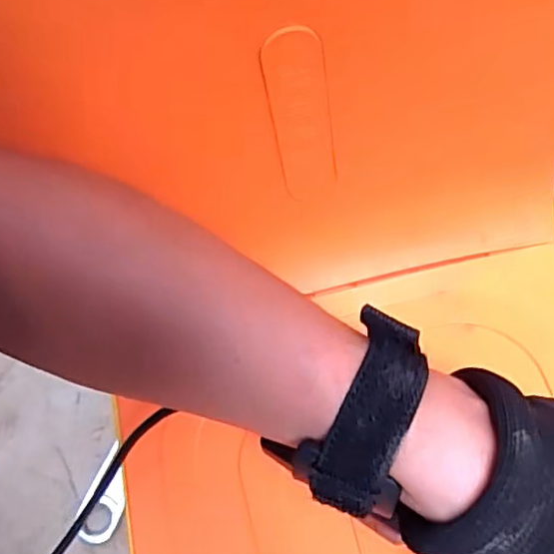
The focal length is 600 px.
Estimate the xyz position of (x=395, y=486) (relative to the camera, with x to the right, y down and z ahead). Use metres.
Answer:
(0.037, 0.064, 0.190)

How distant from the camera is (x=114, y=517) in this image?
52.3 cm

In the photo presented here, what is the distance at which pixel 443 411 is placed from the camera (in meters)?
0.190

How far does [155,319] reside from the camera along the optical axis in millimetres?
205

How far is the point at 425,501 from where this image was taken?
18.5 centimetres

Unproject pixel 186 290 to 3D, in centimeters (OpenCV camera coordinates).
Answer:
(-3.0, 0.4, 20.0)

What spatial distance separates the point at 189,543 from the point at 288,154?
0.651ft

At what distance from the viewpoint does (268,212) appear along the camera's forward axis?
12.42 inches

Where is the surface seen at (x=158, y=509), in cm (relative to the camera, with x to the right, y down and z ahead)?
(-6.1, 11.8, 31.7)

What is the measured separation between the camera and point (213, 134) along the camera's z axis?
0.278 metres

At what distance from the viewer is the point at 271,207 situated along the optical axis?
0.313 m

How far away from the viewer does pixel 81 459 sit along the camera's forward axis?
0.558 m

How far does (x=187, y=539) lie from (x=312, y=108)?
219 mm

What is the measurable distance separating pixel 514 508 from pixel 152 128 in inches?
8.23

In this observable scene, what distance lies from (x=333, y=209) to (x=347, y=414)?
0.508 ft

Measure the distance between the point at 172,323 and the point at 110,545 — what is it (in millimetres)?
393

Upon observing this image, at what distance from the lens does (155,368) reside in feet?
0.701
